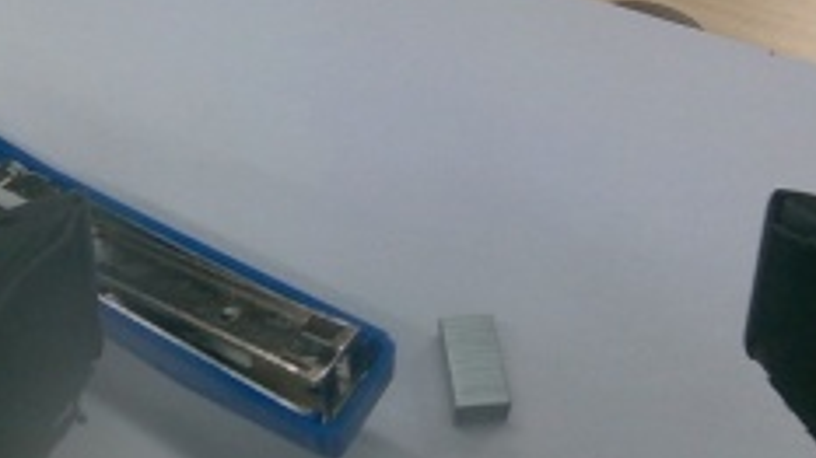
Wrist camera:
What gripper opening do I need for the staple strip, in cm? 1.4 centimeters
Camera-to-open stapler range, in cm? 15.1 centimeters
Whats the length of the staple strip
I need it in cm. 2.5 centimeters
